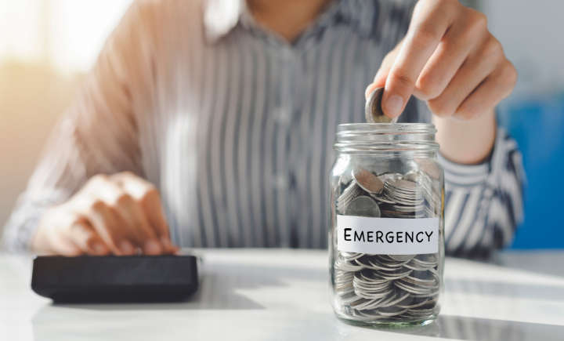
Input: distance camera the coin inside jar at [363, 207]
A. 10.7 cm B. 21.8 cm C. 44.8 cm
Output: C
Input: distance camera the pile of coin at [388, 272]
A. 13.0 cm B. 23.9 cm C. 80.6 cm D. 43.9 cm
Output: D
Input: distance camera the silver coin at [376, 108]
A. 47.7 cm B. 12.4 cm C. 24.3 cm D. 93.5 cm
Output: A
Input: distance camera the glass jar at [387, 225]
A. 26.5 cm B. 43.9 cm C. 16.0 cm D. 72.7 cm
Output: B
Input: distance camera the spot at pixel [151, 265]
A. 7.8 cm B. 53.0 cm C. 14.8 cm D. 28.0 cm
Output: B
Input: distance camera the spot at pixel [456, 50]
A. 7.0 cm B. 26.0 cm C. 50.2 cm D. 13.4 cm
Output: C
